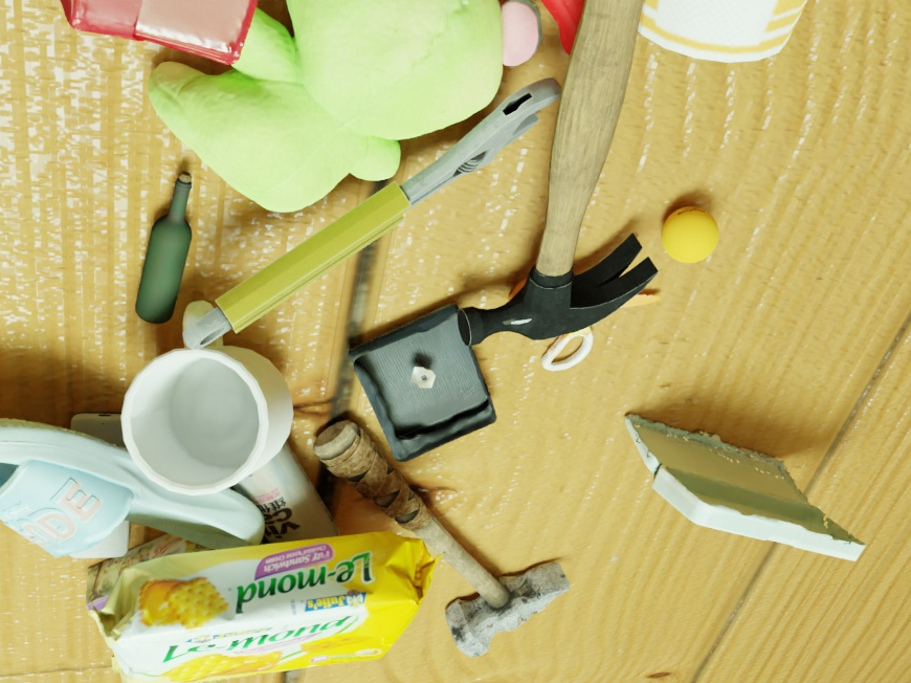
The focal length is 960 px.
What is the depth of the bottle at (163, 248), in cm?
60.5
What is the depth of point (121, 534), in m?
0.721
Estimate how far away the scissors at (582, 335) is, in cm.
73.3
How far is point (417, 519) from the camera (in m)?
0.809
